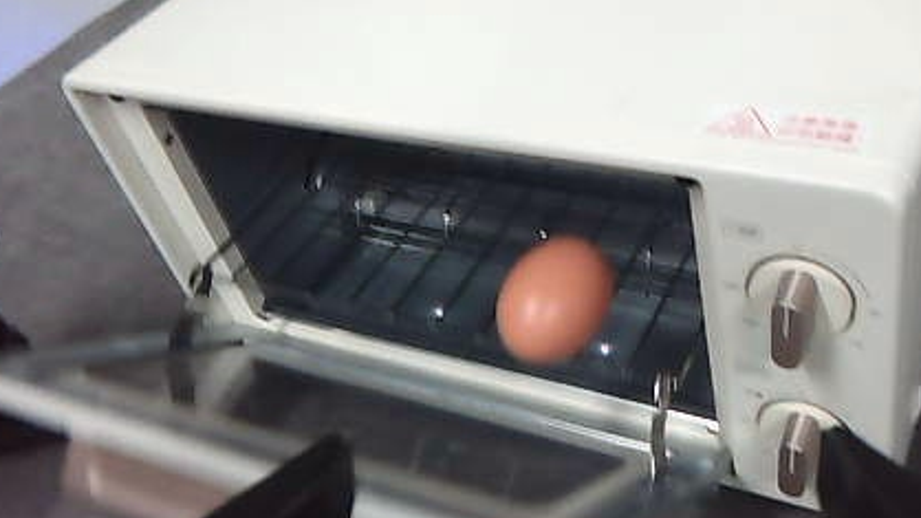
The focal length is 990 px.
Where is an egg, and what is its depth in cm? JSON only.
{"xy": [554, 298], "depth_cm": 41.5}
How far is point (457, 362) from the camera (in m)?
0.461
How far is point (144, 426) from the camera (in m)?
0.384
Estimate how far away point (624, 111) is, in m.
0.340
